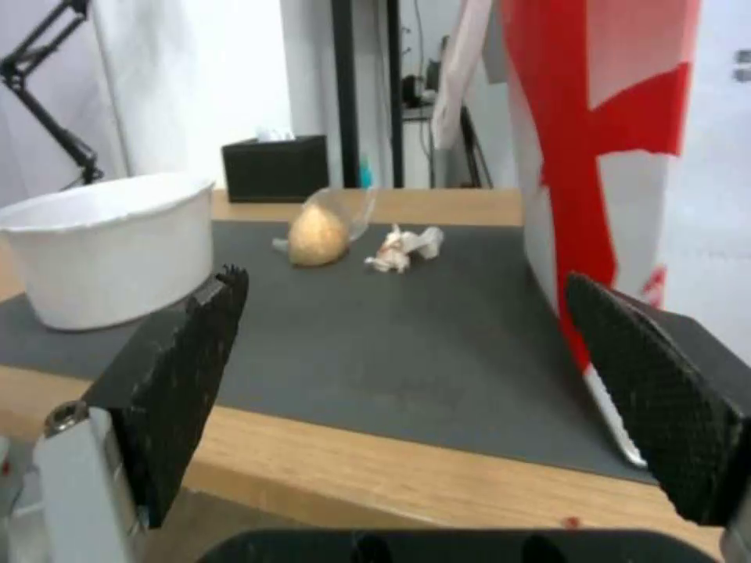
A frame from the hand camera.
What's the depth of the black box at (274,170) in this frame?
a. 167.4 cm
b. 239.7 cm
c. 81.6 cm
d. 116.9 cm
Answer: c.
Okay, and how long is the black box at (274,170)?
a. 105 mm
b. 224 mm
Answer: b.
